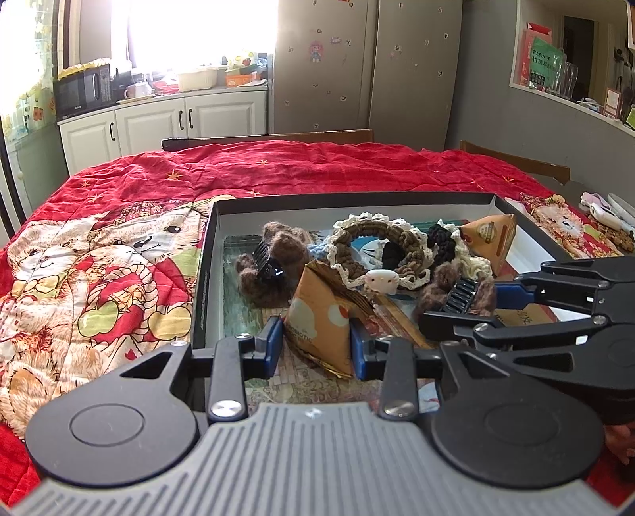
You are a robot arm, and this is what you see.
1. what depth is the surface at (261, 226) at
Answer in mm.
around 258 mm
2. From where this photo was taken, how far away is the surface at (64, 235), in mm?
around 256 mm
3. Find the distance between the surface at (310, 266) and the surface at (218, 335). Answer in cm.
around 8 cm
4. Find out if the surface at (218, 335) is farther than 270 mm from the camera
no
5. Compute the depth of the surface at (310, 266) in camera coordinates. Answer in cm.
around 14 cm
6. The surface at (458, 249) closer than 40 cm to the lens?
yes
